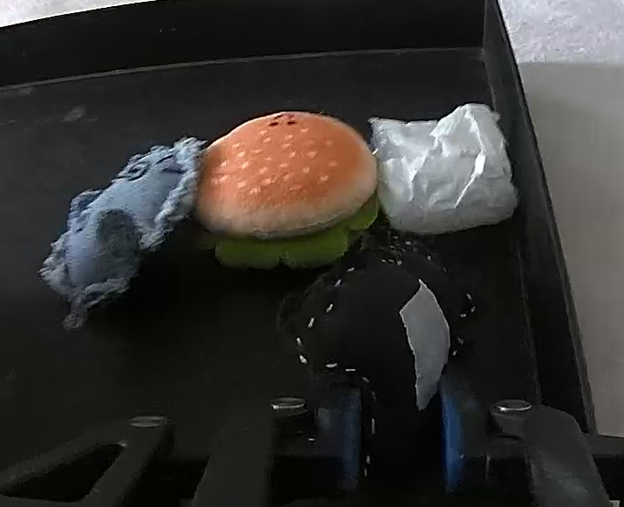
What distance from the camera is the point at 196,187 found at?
0.620ft

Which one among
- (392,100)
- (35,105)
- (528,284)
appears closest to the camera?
(528,284)

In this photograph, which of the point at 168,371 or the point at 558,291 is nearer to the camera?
the point at 558,291

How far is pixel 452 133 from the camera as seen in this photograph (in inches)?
7.24

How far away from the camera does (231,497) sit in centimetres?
7.2

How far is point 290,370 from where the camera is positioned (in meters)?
0.17

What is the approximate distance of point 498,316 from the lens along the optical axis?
0.556 feet

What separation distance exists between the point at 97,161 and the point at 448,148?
14.4cm

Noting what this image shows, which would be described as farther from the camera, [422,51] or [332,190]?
[422,51]

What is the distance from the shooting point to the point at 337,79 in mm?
263

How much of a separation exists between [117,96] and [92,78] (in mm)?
27

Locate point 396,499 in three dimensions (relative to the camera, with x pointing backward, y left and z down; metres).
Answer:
(-0.136, -0.017, 0.055)

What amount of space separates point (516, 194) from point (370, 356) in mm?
84

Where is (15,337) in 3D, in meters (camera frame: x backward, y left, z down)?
(-0.194, 0.097, 0.028)

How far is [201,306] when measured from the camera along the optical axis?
19.1 centimetres

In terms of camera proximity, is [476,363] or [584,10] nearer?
[476,363]

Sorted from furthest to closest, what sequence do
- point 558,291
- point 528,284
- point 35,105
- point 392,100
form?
point 35,105, point 392,100, point 528,284, point 558,291

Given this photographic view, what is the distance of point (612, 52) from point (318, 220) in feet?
0.58

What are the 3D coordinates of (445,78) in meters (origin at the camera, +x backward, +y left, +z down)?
(-0.254, -0.053, -0.071)

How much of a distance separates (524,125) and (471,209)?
31mm

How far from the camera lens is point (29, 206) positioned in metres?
0.24

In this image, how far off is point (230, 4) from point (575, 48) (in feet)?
0.52

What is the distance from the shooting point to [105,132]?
26.3 centimetres
